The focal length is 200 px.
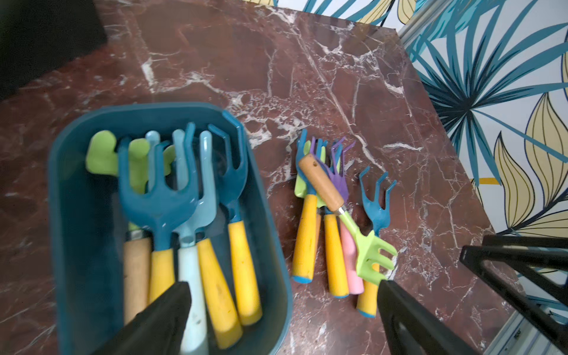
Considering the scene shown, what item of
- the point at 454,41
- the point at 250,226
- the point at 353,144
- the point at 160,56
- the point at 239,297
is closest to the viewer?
the point at 239,297

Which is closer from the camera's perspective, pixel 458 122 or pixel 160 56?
pixel 160 56

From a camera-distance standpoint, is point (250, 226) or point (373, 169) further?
point (373, 169)

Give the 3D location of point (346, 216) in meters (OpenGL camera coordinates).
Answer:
(0.086, -0.051, -0.273)

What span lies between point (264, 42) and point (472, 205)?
0.574 m

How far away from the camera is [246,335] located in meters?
0.204

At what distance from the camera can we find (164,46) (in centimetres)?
29.3

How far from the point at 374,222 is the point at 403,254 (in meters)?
0.088

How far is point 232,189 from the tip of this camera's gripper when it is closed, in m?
0.142

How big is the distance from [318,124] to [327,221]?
6.55 inches

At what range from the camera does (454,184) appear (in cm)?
46.9

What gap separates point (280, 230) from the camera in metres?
0.278

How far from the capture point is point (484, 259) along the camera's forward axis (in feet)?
0.545

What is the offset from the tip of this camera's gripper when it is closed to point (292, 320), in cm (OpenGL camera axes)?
(1.1, -11.9, -15.5)

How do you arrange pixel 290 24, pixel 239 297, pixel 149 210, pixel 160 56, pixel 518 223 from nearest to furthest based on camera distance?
pixel 149 210
pixel 239 297
pixel 160 56
pixel 290 24
pixel 518 223

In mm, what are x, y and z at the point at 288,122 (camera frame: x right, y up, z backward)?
(8, 87, -338)

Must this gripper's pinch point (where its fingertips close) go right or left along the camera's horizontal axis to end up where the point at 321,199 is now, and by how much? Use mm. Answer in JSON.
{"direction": "right", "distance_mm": 54}

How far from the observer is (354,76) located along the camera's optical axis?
1.462ft

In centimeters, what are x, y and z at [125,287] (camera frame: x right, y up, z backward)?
(-14.5, -9.5, -18.2)

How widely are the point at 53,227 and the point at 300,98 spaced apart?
0.341 meters

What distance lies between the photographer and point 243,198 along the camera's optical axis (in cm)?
24.9

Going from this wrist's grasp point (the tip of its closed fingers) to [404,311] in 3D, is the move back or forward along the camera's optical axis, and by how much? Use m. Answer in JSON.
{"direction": "back", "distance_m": 0.020}

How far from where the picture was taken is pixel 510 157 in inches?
18.40

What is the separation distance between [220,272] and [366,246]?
7.97 inches

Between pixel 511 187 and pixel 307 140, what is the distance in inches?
20.77

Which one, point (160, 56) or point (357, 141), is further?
point (357, 141)

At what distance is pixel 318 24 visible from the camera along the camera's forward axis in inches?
17.76
